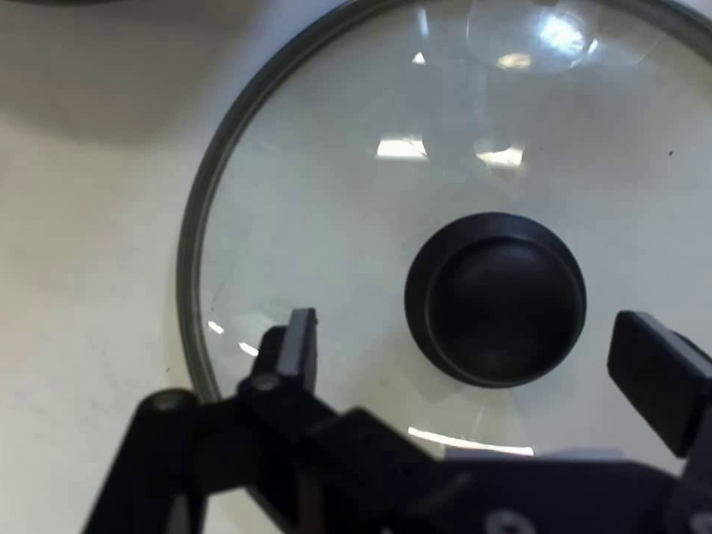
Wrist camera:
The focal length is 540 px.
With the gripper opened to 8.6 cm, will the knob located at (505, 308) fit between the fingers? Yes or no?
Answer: yes
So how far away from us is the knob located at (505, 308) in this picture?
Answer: It's 7 in away.
